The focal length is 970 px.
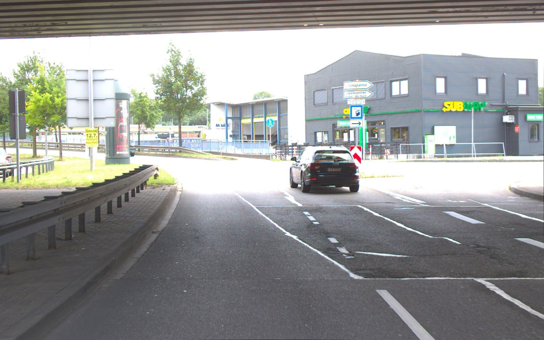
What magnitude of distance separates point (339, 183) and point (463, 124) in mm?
42310

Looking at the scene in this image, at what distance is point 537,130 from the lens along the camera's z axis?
70.7 metres

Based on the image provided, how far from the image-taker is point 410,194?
2932 centimetres

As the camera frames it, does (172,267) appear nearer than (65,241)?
Yes

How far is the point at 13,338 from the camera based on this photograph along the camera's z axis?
7.31 metres

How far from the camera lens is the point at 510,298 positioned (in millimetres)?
10344

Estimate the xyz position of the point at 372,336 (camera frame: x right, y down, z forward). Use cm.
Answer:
(85, 141, 809)

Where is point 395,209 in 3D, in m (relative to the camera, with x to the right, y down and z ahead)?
(3.00, 1.02, 23.31)

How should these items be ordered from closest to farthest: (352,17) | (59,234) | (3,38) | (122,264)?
1. (122,264)
2. (59,234)
3. (352,17)
4. (3,38)

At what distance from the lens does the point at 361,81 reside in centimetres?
4064

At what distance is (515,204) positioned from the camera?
2503 cm

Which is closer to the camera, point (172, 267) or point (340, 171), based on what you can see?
point (172, 267)

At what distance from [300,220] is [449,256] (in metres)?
6.50

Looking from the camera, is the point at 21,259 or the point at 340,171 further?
the point at 340,171

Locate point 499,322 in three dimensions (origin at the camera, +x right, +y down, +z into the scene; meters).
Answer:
(2.07, 1.40, 8.74)

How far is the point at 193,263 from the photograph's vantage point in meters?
13.0

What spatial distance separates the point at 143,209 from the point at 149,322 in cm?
1232

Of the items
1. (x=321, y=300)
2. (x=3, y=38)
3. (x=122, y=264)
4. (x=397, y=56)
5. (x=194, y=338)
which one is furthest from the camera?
(x=397, y=56)

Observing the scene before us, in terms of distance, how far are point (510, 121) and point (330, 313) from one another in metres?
64.2

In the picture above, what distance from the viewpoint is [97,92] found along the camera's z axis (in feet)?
167

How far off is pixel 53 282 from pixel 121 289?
0.82 m

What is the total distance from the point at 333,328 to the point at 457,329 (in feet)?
3.56

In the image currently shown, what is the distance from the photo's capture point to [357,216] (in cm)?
2162
